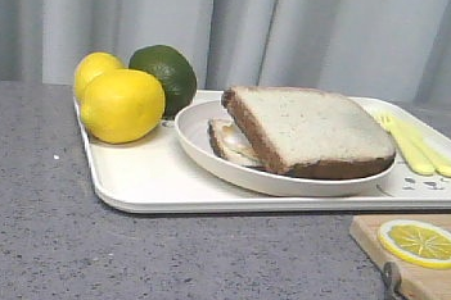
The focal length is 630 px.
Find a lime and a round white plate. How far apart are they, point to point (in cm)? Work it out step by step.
Lime: pixel (161, 60), depth ≈ 60.7 cm
Round white plate: pixel (192, 121), depth ≈ 59.7 cm
Gap across the image ≈ 6.6 cm
Depth gap = 60.7 - 59.7 = 1.0 cm
Straight-line distance = √(gap across the image² + depth gap²) = √(6.6² + 1.0²) = 6.7 cm
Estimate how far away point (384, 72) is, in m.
0.817
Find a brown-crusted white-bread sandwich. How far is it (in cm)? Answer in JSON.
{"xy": [303, 131], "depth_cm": 51.0}
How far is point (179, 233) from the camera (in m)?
0.438
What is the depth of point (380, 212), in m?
0.511
